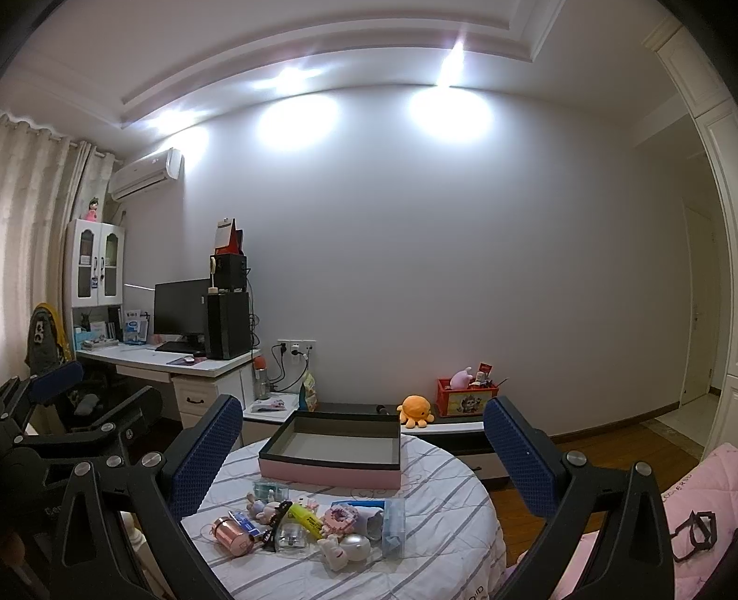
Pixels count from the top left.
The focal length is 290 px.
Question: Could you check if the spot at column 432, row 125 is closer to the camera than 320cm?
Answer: yes

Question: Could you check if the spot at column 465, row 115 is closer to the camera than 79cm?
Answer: no

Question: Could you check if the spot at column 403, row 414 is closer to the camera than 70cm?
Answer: no

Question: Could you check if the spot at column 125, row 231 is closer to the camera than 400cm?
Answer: yes

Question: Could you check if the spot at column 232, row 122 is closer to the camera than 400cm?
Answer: yes

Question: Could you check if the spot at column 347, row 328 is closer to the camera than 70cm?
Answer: no

